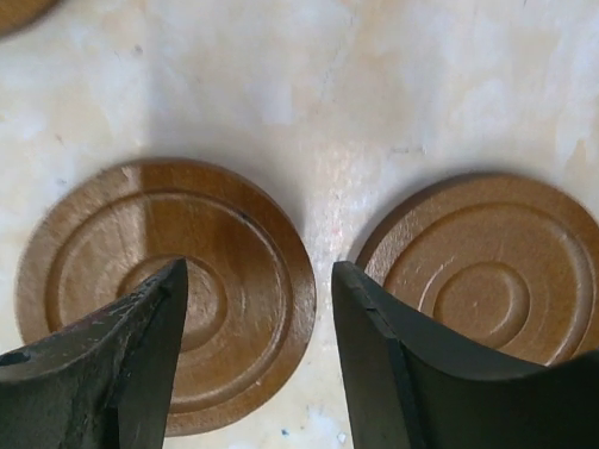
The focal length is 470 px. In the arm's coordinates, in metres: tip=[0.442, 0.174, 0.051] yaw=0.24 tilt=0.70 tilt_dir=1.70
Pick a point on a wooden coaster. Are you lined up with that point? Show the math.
Wooden coaster: pixel (237, 235)
Going straight down, the gripper lands at: (255, 246)
Offset right in the picture ≈ -0.006 m
Offset up in the picture ≈ 0.005 m
Picture right, in the arm's axes = (cos(yaw), sin(yaw)) = (cos(0.24), sin(0.24)) = (0.971, 0.238)
Picture up, in the arm's axes = (-sin(yaw), cos(yaw)) = (-0.238, 0.971)
Move = offset right × picture right + offset up × picture up = -0.006 × (0.971, 0.238) + 0.005 × (-0.238, 0.971) = (-0.007, 0.003) m
Goal = tip + move = (0.442, 0.174) + (-0.007, 0.003) = (0.435, 0.177) m
Distance to move = √((-0.007)² + 0.003²) = 0.008 m
Lined up (within 0.02 m)? 0.008 < 0.02, so yes
